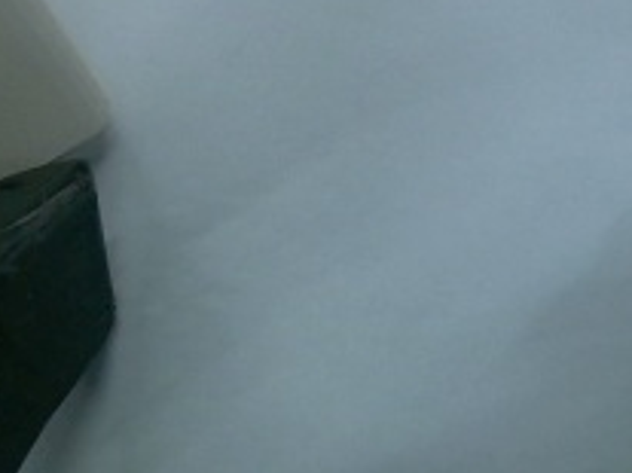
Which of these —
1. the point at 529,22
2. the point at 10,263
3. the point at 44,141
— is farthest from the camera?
the point at 529,22

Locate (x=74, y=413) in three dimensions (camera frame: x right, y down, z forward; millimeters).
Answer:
(-30, 22, 87)

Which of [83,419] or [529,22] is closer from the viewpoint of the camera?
[83,419]

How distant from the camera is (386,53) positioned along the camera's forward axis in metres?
0.113

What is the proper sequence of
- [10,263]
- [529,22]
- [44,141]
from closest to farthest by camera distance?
1. [10,263]
2. [44,141]
3. [529,22]

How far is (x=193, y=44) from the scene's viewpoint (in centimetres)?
11.5

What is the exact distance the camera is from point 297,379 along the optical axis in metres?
0.095

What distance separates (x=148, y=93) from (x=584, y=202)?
0.241ft

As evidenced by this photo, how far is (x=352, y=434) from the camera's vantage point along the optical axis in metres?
0.092

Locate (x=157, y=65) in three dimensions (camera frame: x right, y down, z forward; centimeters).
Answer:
(-2.7, -2.9, 11.4)

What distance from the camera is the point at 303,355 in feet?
0.314

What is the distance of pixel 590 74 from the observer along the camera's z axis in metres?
0.110

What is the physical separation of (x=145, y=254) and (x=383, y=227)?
36 millimetres

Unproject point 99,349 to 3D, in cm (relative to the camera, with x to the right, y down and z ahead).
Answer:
(-2.7, 1.4, 8.7)

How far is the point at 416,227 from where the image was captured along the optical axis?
0.334ft

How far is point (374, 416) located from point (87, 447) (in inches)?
1.51

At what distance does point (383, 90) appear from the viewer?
111 millimetres

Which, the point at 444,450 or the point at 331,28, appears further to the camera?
the point at 331,28

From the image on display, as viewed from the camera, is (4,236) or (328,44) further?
(328,44)

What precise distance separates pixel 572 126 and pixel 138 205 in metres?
0.071

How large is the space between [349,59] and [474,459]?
2.64 inches

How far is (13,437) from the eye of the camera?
2.81 inches

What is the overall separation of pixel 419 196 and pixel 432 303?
0.017m
